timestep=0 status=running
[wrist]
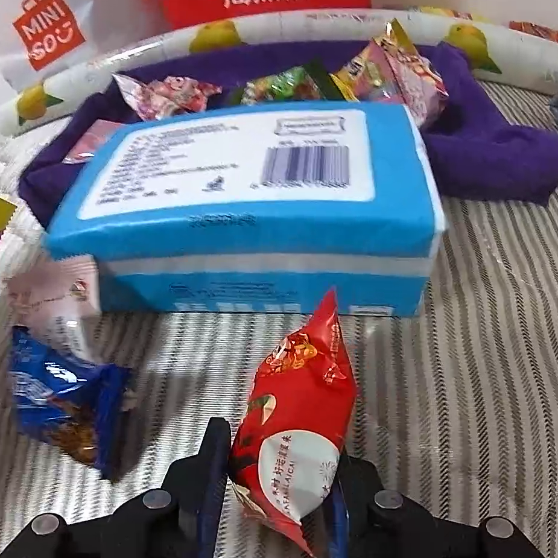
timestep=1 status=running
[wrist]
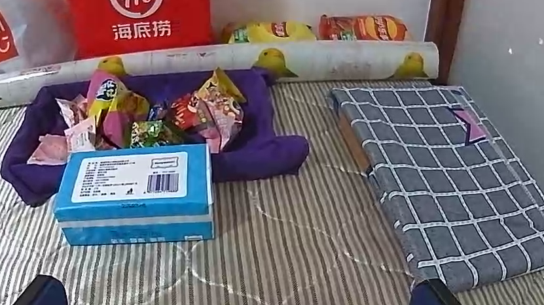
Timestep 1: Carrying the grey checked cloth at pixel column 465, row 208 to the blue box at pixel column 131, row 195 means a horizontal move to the left in the frame.
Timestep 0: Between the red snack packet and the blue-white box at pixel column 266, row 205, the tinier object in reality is the red snack packet.
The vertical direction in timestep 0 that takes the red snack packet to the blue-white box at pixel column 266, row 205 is up.
